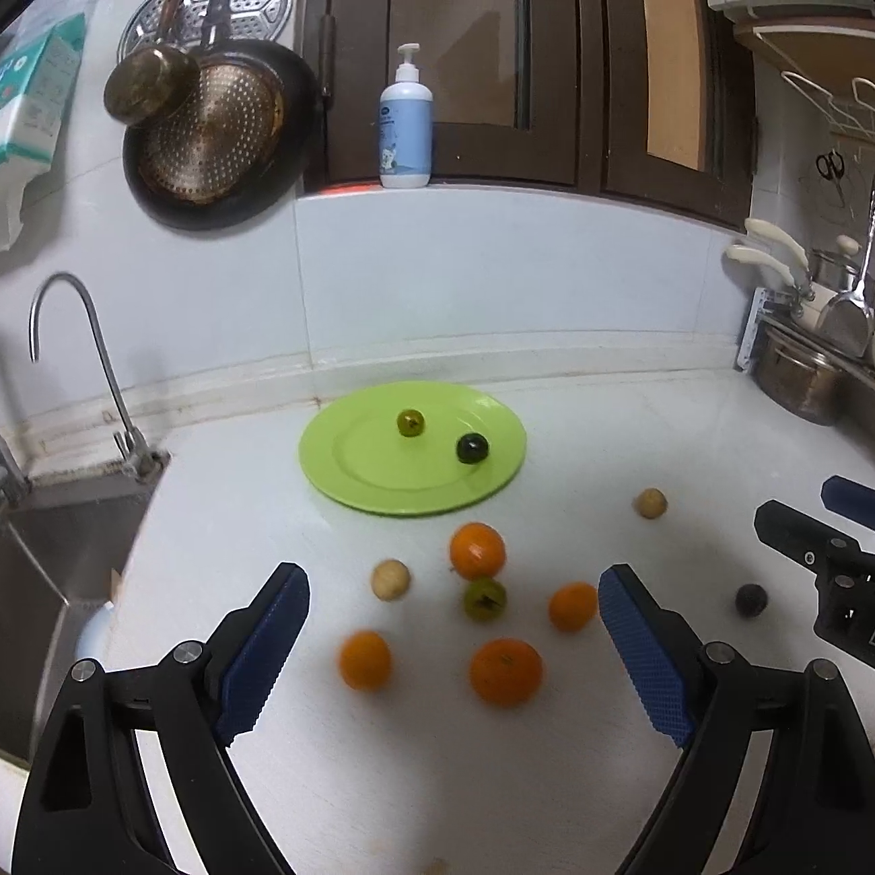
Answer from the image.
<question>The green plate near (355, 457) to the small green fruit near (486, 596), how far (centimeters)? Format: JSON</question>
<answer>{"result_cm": 20.1}</answer>
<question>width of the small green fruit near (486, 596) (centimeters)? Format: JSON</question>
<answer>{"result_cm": 2.7}</answer>
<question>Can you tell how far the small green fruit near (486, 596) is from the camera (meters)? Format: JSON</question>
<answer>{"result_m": 0.244}</answer>
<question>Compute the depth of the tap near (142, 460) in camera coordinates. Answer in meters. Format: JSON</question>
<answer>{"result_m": 0.374}</answer>
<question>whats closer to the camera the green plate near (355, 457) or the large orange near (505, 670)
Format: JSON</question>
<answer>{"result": "large orange"}</answer>
